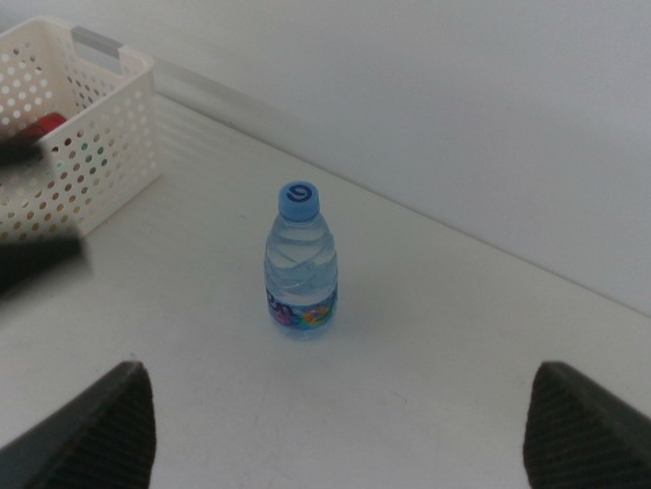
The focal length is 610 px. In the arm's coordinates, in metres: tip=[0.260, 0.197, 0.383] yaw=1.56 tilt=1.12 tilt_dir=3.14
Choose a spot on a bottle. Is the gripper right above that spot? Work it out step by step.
Bottle: at (301, 261)
Where the gripper would land: below the picture
Gap right in the picture ≈ -0.014 m
Gap up in the picture ≈ 0.276 m
Picture right, in the arm's axes = (cos(yaw), sin(yaw)) = (cos(1.56), sin(1.56)) = (0.011, 1.000)
Picture up, in the arm's axes = (-sin(yaw), cos(yaw)) = (-1.000, 0.011)
Move = gap right · picture right + gap up · picture up = -0.014 · (0.011, 1.000) + 0.276 · (-1.000, 0.011) = (-0.276, -0.011) m
Target = tip + move = (0.260, 0.197) + (-0.276, -0.011) = (-0.016, 0.186) m
Distance to move = √((-0.276)² + (-0.011)²) = 0.276 m
Lined up (within 0.02 m)? 0.276 ≥ 0.02, so no
